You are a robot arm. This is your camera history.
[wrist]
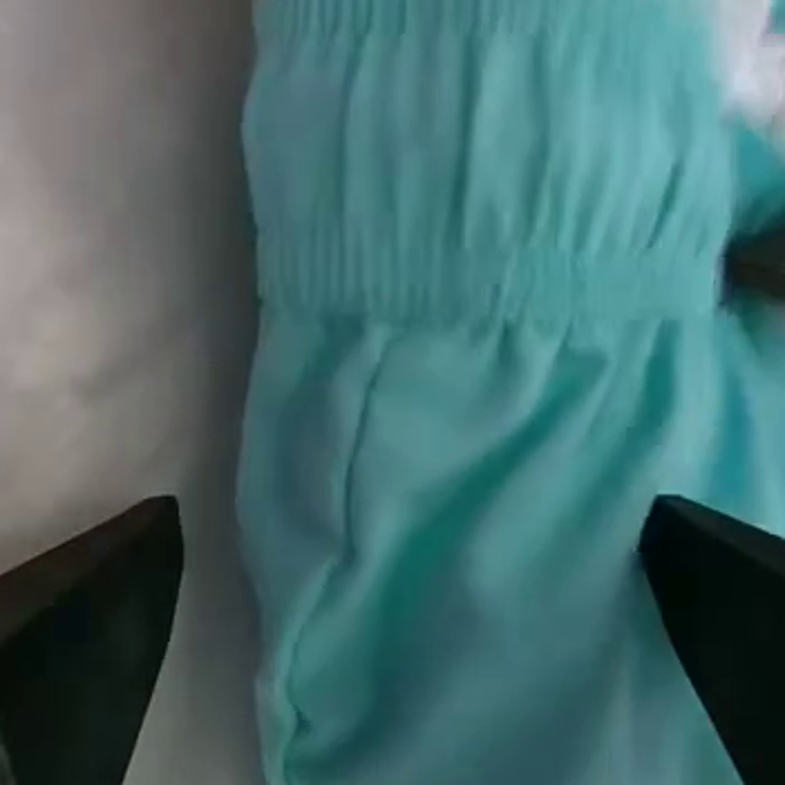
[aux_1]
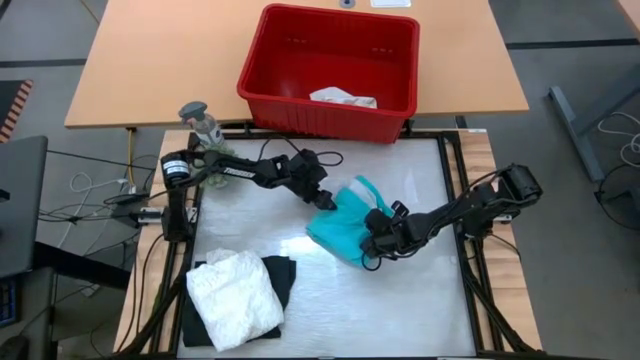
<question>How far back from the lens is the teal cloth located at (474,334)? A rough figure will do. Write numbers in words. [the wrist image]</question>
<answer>ten centimetres</answer>
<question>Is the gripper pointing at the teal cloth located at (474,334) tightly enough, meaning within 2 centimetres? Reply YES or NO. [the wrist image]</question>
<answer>NO</answer>
